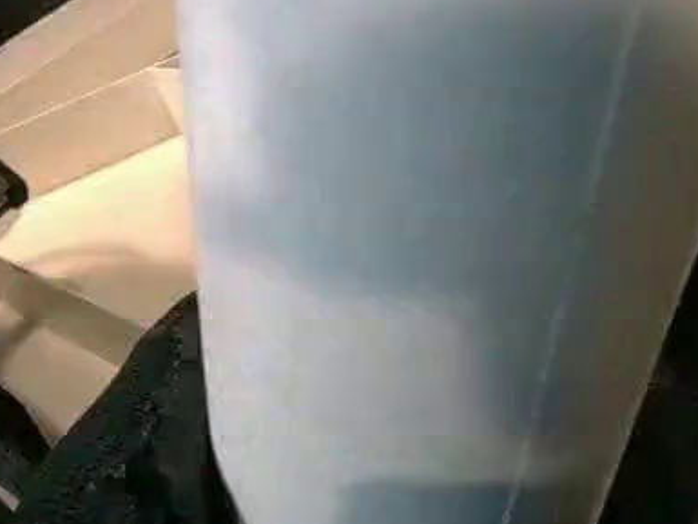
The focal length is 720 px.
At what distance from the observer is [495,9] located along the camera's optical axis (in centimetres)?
4.0

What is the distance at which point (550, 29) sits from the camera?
4.0 cm

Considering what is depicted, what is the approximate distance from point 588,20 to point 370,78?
13 millimetres

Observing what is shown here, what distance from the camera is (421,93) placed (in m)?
0.04

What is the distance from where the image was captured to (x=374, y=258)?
4.8 centimetres

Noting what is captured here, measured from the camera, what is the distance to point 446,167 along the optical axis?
45 millimetres

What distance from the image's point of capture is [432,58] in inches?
1.64

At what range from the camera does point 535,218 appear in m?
0.05

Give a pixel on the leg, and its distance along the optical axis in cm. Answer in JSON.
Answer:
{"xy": [474, 189], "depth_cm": 4.5}

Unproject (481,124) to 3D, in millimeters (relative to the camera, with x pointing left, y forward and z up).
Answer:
(-8, 43, 8)

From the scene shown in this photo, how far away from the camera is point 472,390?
0.173 feet

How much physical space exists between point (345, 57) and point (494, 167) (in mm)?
11

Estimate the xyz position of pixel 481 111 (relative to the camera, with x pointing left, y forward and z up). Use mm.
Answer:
(-8, 43, 9)
